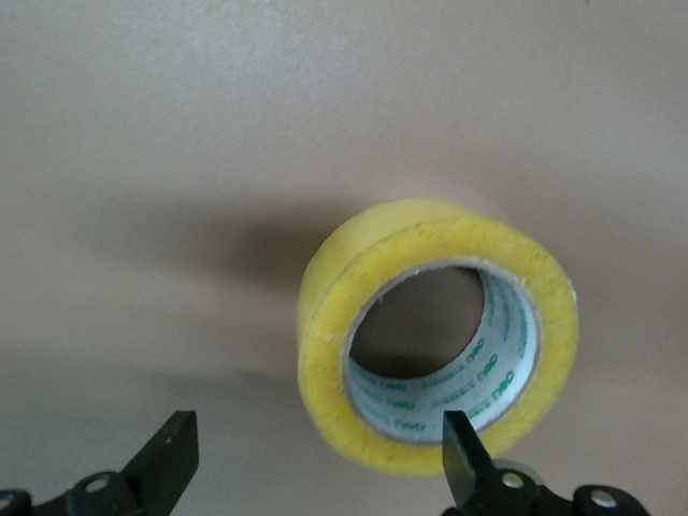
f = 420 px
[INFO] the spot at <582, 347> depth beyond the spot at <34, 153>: 64 mm
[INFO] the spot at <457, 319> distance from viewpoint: 200 mm
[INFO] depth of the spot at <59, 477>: 194 mm
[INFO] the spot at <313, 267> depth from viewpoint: 175 mm
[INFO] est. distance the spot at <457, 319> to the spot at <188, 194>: 133 mm
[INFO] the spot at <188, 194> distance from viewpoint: 169 mm
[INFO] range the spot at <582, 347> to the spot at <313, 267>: 153 mm
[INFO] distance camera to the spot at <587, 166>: 192 mm
